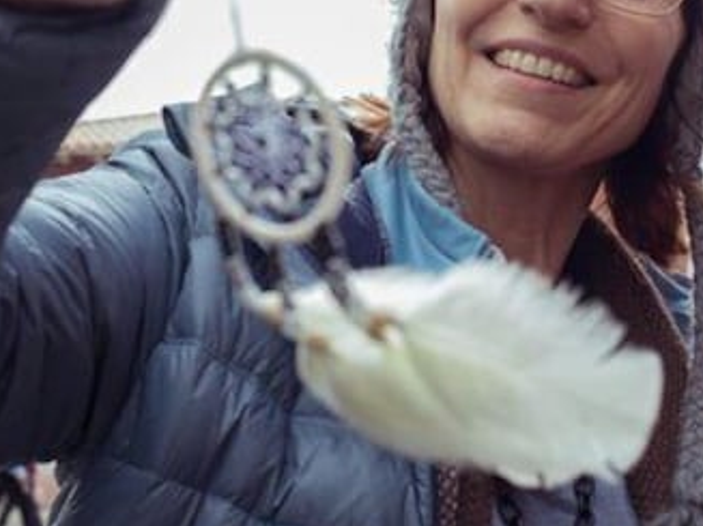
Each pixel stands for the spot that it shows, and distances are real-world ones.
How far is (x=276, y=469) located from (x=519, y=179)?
589mm

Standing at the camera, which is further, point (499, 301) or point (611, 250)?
point (611, 250)

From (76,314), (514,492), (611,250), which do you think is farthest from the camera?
(611,250)

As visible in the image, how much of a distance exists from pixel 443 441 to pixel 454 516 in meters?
0.75

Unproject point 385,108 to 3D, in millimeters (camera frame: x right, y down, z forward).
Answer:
(51, -229, 2307)

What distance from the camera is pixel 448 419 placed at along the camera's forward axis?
1129 mm

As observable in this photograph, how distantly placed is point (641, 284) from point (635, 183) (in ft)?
0.60

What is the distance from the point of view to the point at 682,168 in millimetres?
2358

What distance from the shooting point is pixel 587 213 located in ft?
7.81

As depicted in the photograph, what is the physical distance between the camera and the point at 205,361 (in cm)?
178

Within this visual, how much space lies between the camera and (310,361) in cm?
112

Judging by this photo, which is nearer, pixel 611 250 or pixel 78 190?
pixel 78 190

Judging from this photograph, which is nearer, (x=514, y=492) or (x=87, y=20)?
(x=87, y=20)

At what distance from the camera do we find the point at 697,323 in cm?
226

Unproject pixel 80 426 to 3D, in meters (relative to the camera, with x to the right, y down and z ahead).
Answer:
(-0.29, 0.18, 1.74)

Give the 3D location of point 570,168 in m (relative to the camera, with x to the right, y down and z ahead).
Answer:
(0.30, -0.13, 2.11)

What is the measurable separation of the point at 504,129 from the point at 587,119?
12 cm

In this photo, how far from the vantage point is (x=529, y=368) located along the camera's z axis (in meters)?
1.14

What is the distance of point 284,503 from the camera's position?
1777 millimetres

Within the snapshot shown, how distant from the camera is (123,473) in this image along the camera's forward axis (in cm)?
176

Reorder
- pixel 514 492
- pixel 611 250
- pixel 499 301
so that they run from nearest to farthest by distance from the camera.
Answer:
pixel 499 301, pixel 514 492, pixel 611 250

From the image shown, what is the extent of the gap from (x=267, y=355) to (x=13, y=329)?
343 mm

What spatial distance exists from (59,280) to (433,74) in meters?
0.70
